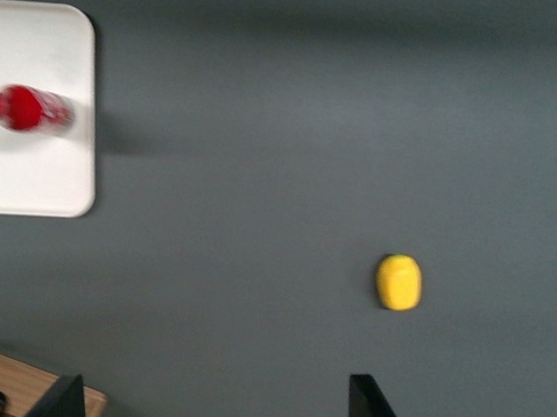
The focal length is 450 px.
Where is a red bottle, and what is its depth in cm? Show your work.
Location: (22, 108)
Opposite edges: (18, 85), (18, 129)
Size in the image = 129 − 85 = 44 px
Actual size ≈ 4.4 cm
Depth = focal length × actual size / size in the image = 450 × 4.4 / 44 = 45.0 cm
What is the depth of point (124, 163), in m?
0.598
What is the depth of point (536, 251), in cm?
64.8
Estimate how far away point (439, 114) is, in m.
0.604
